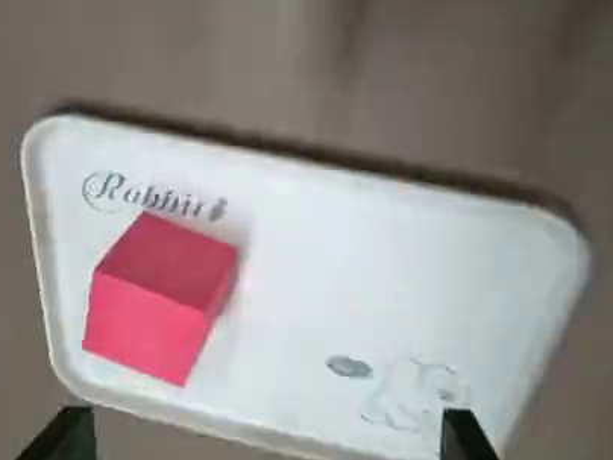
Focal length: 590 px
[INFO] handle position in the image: Not in frame
[INFO] distance camera to the spot at [475, 198]: 292 millimetres
